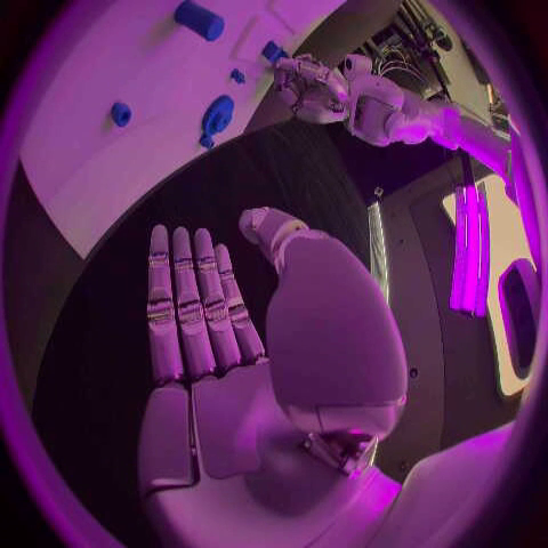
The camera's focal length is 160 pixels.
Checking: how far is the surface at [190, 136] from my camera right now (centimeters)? Roughly 17.6 cm from the viewpoint.
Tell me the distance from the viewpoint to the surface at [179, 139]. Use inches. Estimated at 6.4 in.
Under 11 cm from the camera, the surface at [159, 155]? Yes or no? No
